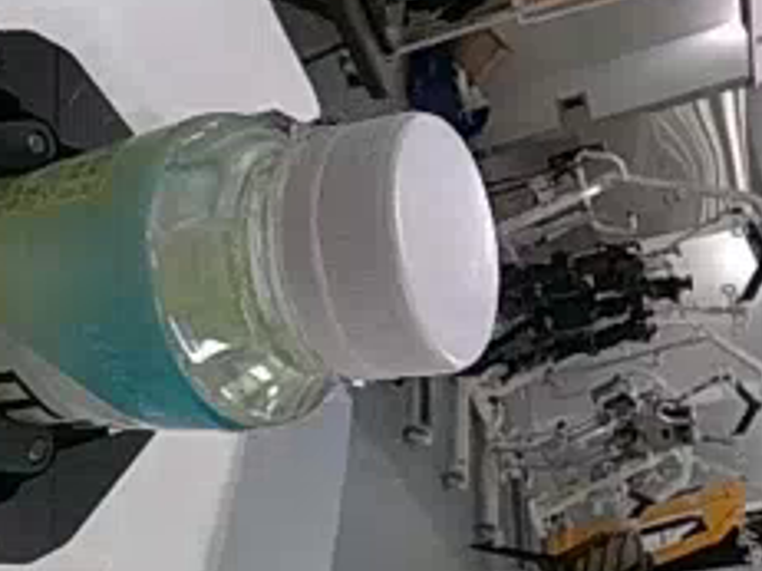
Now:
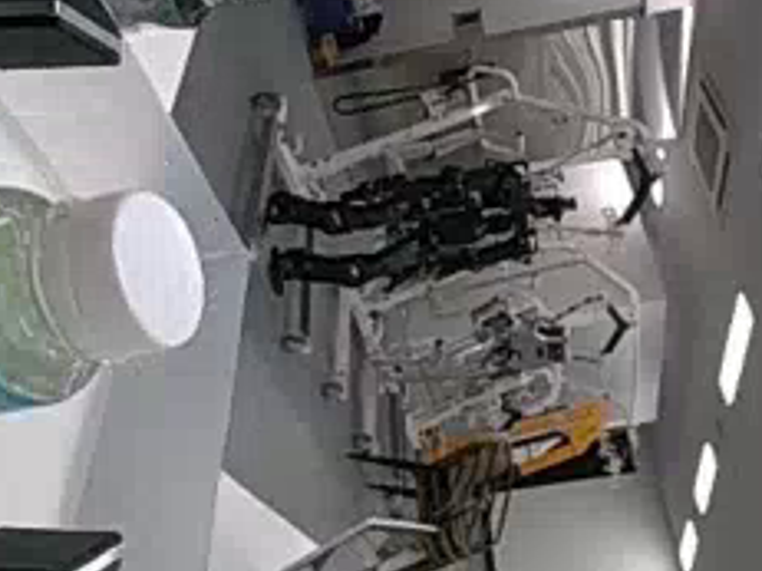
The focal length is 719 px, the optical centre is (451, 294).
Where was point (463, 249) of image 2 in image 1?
[579, 332]
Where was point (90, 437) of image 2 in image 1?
out of view
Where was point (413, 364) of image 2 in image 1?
[535, 450]
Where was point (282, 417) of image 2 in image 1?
[403, 508]
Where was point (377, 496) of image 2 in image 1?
out of view
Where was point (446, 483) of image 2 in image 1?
out of view
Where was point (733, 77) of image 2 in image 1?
out of view
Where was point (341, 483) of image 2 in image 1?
out of view
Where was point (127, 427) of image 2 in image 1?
out of view
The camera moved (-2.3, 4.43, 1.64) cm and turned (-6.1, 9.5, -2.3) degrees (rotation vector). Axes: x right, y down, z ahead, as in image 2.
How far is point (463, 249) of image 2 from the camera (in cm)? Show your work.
In image 1: (579, 332)
Lens distortion: small
With the camera's turn undone = (579, 332) rotated by (6.1, -9.5, 2.3) degrees = (458, 258)
Parallax in y = 258 − 249 = 9 px, too small to triangulate
Estimated depth ≈ 321.4 cm
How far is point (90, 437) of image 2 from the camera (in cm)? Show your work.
In image 1: out of view, so can't triangulate
Estimated depth ≈ 43.4 cm
